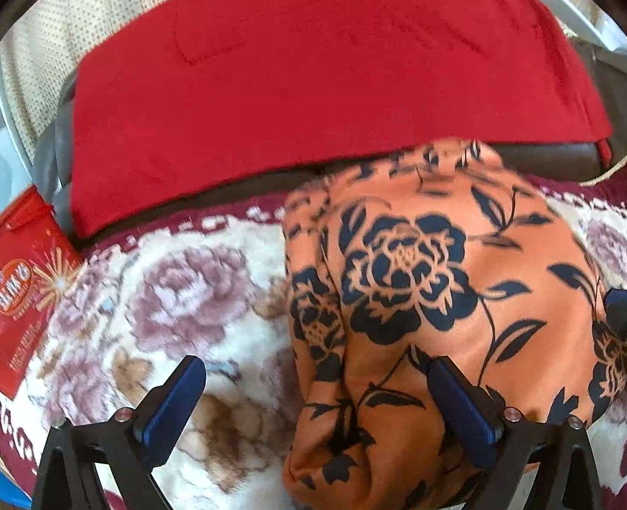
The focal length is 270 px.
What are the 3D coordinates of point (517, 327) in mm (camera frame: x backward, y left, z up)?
(-99, -99, -32)

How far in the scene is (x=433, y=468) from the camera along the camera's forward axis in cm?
7.2

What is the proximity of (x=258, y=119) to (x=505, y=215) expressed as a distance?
0.336 metres

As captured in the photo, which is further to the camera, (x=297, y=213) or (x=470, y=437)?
(x=297, y=213)

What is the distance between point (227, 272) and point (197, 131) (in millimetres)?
255

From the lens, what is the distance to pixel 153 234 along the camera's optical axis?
0.325 meters

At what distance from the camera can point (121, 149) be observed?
366mm

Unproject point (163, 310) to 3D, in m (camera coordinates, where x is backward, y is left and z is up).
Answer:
(-0.218, 0.140, -0.048)

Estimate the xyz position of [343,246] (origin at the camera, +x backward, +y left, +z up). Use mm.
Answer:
(-151, -17, 5)

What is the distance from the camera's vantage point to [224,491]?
0.362ft

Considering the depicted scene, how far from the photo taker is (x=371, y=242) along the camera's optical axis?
0.473 ft

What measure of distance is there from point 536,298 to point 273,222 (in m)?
0.252

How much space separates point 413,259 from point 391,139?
0.899 feet

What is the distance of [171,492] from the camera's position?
0.106 meters

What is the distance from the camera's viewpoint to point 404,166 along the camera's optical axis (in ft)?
0.629

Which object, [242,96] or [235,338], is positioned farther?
[242,96]

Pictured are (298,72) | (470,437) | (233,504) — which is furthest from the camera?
(298,72)

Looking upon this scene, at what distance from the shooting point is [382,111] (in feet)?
1.089

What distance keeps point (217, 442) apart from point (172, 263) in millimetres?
191

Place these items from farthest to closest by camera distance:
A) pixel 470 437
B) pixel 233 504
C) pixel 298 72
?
pixel 298 72 > pixel 233 504 > pixel 470 437

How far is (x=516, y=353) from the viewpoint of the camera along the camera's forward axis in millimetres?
92

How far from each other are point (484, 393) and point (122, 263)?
1.285 feet

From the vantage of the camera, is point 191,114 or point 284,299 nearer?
point 284,299
